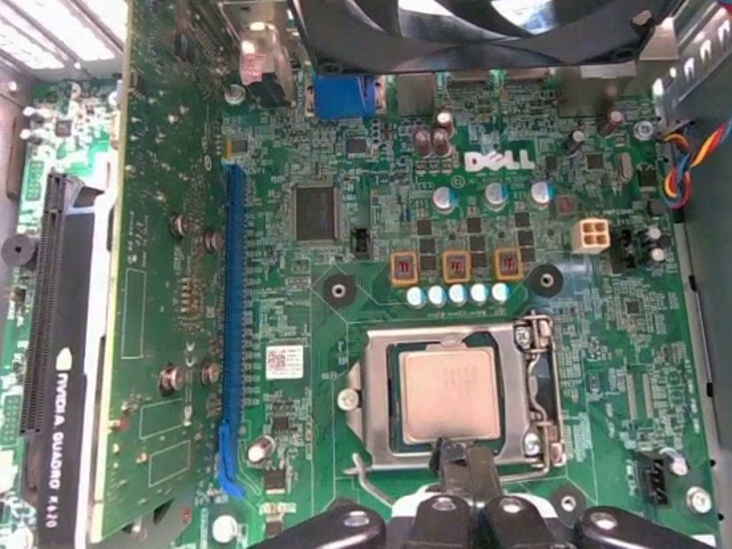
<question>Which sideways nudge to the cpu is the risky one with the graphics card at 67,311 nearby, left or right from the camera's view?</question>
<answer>Left.</answer>
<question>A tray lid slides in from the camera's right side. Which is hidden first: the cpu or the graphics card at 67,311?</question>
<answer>The cpu.</answer>
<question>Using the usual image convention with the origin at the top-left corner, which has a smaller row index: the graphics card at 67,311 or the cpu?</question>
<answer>The graphics card.</answer>
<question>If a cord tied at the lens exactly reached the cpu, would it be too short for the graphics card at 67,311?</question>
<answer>No.</answer>
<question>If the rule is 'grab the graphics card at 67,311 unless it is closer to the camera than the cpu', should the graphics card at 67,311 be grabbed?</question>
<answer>No.</answer>
